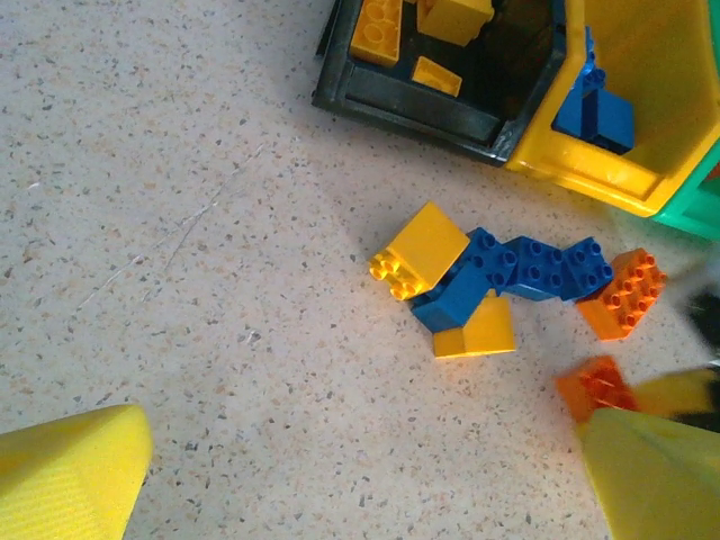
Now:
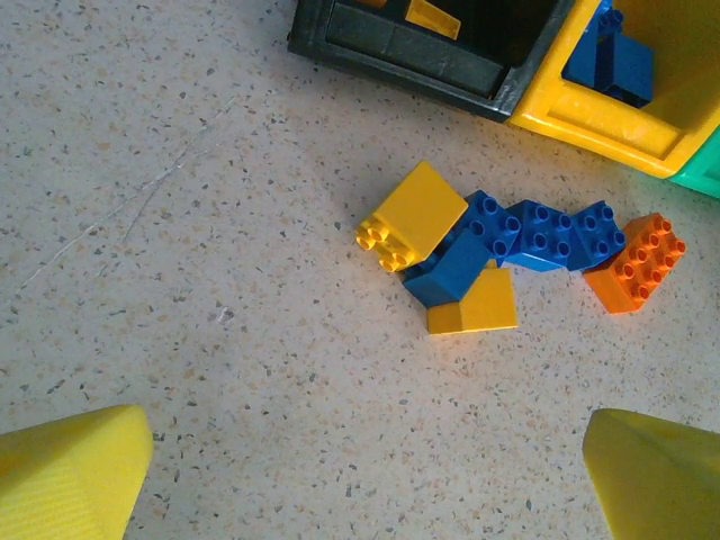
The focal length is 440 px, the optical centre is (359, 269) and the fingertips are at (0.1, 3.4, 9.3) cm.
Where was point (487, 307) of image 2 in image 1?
[488, 332]
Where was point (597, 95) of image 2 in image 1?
[584, 143]
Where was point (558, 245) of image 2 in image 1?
[551, 277]
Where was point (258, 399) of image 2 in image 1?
[281, 414]
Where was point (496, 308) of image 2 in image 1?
[496, 334]
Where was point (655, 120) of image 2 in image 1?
[636, 166]
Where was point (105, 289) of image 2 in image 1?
[148, 312]
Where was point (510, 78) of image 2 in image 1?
[505, 129]
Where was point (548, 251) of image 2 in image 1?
[542, 282]
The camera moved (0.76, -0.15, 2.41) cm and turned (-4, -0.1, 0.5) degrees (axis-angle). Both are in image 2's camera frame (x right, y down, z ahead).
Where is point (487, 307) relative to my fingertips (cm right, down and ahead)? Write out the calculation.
In image 1: (488, 332)
Lens distortion: small
With the camera's turn undone = (488, 332) rotated by (4, 0.1, -0.5) degrees = (488, 300)
Disparity in y = 300 - 307 = -7 px, too small to triangulate
Estimated depth ~ 20.4 cm
Right of the camera = (x - centre x) * depth / focal length = (487 - 359) * 20.4 / 440 = 5.9 cm
Down from the camera = (y - centre y) * depth / focal length = (307 - 269) * 20.4 / 440 = 1.8 cm
Offset = (right, down, depth) - fingertips = (5.9, 1.8, 20.4) - (0.1, 3.4, 9.3) = (5.8, -1.6, 11.1) cm
Would closing now pinch that exact spot? no
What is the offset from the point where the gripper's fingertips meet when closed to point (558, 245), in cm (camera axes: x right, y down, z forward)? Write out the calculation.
In image 1: (551, 277)
Lens distortion: small
With the camera's turn undone = (551, 277) rotated by (4, 0.1, -0.5) degrees = (552, 245)
Disparity in x = 552 - 558 = -6 px, too small to triangulate
Estimated depth ~ 23.5 cm
Right of the camera = (x - centre x) * depth / focal length = (558 - 359) * 23.5 / 440 = 10.6 cm
Down from the camera = (y - centre y) * depth / focal length = (245 - 269) * 23.5 / 440 = -1.3 cm
Offset = (right, down, depth) - fingertips = (10.6, -1.3, 23.5) - (0.1, 3.4, 9.3) = (10.5, -4.7, 14.2) cm
Would closing now pinch that exact spot? no
